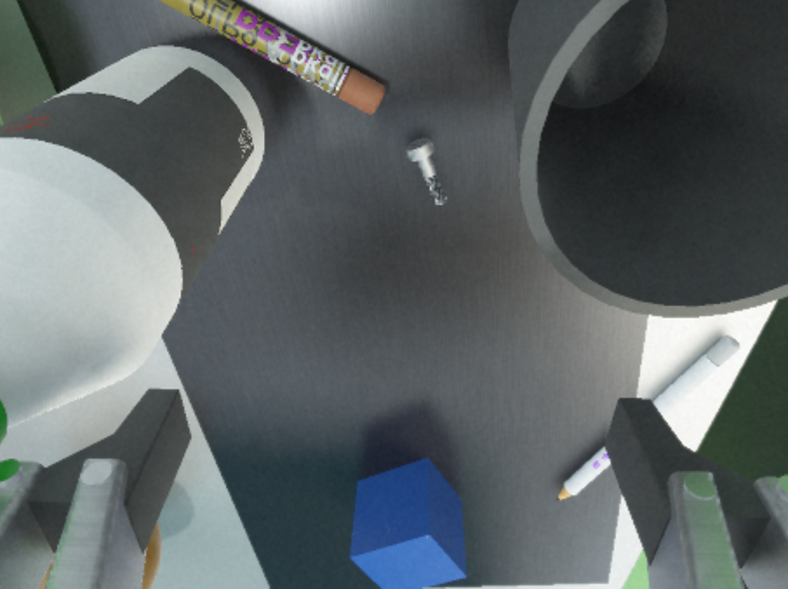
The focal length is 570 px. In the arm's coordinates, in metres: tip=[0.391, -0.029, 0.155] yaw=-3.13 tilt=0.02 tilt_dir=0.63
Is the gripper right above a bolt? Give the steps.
Bolt: at (427, 167)
Where the gripper would land: (407, 182)
Gap right in the image ≈ 0.006 m
Gap up in the image ≈ 0.009 m
Image right, in the arm's axes = (cos(yaw), sin(yaw)) = (cos(-3.13), sin(-3.13)) = (-1.000, -0.012)
Image up, in the arm's axes = (-sin(yaw), cos(yaw)) = (0.012, -1.000)
Move = gap right × image right + gap up × image up = 0.006 × (-1.000, -0.012) + 0.009 × (0.012, -1.000) = (-0.006, -0.009) m
Target = tip + move = (0.391, -0.029) + (-0.006, -0.009) = (0.385, -0.038) m
Length of the move = √((-0.006)² + (-0.009)²) = 0.011 m
Lined up (within 0.02 m)? 0.011 < 0.02, so yes
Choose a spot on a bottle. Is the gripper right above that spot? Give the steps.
Bottle: at (84, 237)
Where the gripper would land: (407, 182)
Gap right in the image ≈ -0.060 m
Gap up in the image ≈ 0.035 m, after correcting for the viewing angle (in raw pixels, the point is below the landing spot)
Image right, in the arm's axes = (cos(yaw), sin(yaw)) = (cos(-3.13), sin(-3.13)) = (-1.000, -0.012)
Image up, in the arm's axes = (-sin(yaw), cos(yaw)) = (0.012, -1.000)
Move = gap right × image right + gap up × image up = -0.060 × (-1.000, -0.012) + 0.035 × (0.012, -1.000) = (0.060, -0.034) m
Target = tip + move = (0.391, -0.029) + (0.060, -0.034) = (0.451, -0.063) m
Length of the move = √(0.060² + (-0.034)²) = 0.069 m
Lined up (within 0.02 m)? 0.069 ≥ 0.02, so no
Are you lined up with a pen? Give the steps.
Pen: at (211, 9)
Where the gripper would land: (407, 182)
Gap right in the image ≈ -0.060 m
Gap up in the image ≈ 0.060 m
Image right, in the arm's axes = (cos(yaw), sin(yaw)) = (cos(-3.13), sin(-3.13)) = (-1.000, -0.012)
Image up, in the arm's axes = (-sin(yaw), cos(yaw)) = (0.012, -1.000)
Move = gap right × image right + gap up × image up = -0.060 × (-1.000, -0.012) + 0.060 × (0.012, -1.000) = (0.061, -0.059) m
Target = tip + move = (0.391, -0.029) + (0.061, -0.059) = (0.452, -0.088) m
Length of the move = √(0.061² + (-0.059)²) = 0.085 m
Lined up (within 0.02 m)? 0.085 ≥ 0.02, so no
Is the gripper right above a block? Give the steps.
Block: at (409, 529)
Where the gripper would land: (407, 182)
Gap right in the image ≈ 0.004 m
Gap up in the image ≈ -0.158 m
Image right, in the arm's axes = (cos(yaw), sin(yaw)) = (cos(-3.13), sin(-3.13)) = (-1.000, -0.012)
Image up, in the arm's axes = (-sin(yaw), cos(yaw)) = (0.012, -1.000)
Move = gap right × image right + gap up × image up = 0.004 × (-1.000, -0.012) + (-0.158) × (0.012, -1.000) = (-0.006, 0.158) m
Target = tip + move = (0.391, -0.029) + (-0.006, 0.158) = (0.385, 0.129) m
Length of the move = √((-0.006)² + 0.158²) = 0.158 m
Lined up (within 0.02 m)? 0.158 ≥ 0.02, so no
